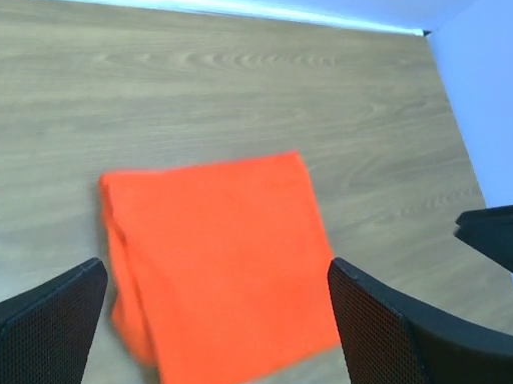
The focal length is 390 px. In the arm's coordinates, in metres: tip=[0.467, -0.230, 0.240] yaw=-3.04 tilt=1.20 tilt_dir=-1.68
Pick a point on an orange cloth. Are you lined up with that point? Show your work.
Orange cloth: pixel (220, 252)
Spot straight below the gripper: (104, 300)
Offset right in the picture ≈ 0.101 m
Offset up in the picture ≈ 0.047 m
Picture right, in the arm's axes = (cos(yaw), sin(yaw)) = (cos(-3.04), sin(-3.04)) = (-0.995, -0.101)
Picture up, in the arm's axes = (-sin(yaw), cos(yaw)) = (0.101, -0.995)
Move = offset right · picture right + offset up · picture up = 0.101 · (-0.995, -0.101) + 0.047 · (0.101, -0.995) = (-0.096, -0.057) m
New position = tip + move = (0.467, -0.230) + (-0.096, -0.057) = (0.371, -0.287) m
Distance to move = √((-0.096)² + (-0.057)²) = 0.112 m
Lined up (within 0.02 m)? 0.112 ≥ 0.02, so no
